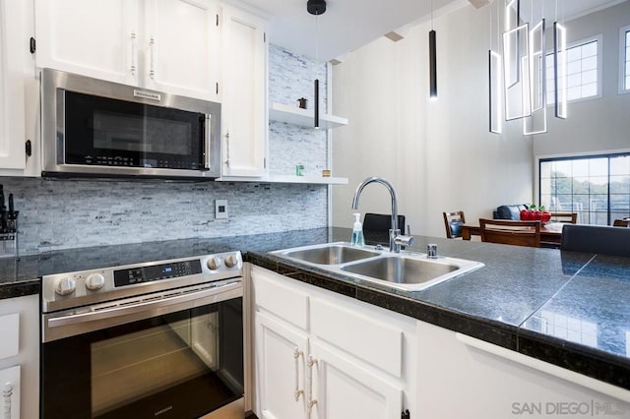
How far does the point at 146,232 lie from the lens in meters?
1.84

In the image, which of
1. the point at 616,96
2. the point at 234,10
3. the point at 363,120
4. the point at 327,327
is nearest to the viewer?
the point at 327,327

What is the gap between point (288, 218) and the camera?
2.51 m

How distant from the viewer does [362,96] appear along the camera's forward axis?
388 centimetres

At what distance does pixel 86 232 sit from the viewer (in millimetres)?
1656

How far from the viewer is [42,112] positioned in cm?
127

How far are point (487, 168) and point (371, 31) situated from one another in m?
4.38

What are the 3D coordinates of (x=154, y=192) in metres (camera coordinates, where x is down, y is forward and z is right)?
(-0.10, 1.87, -0.94)

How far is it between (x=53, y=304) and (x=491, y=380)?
53.2 inches

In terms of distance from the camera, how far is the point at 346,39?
89.5 inches

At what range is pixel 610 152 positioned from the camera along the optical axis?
6227 millimetres

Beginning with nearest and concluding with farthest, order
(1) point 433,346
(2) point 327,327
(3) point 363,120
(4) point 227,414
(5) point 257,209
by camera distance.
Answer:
(1) point 433,346 → (2) point 327,327 → (4) point 227,414 → (5) point 257,209 → (3) point 363,120

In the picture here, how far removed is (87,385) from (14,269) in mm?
516

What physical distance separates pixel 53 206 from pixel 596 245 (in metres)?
2.59

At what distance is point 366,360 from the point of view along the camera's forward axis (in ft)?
3.34

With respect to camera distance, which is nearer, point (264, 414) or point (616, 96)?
point (264, 414)

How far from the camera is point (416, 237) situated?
216cm

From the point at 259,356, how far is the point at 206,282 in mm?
460

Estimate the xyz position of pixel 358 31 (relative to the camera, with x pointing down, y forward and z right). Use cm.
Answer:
(-120, 217, 30)

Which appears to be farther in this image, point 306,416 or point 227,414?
point 227,414

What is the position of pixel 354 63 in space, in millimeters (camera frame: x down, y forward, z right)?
(-1706, 3750, 465)

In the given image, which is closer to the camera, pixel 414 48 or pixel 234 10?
pixel 234 10

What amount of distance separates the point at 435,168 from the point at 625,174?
4.53 metres
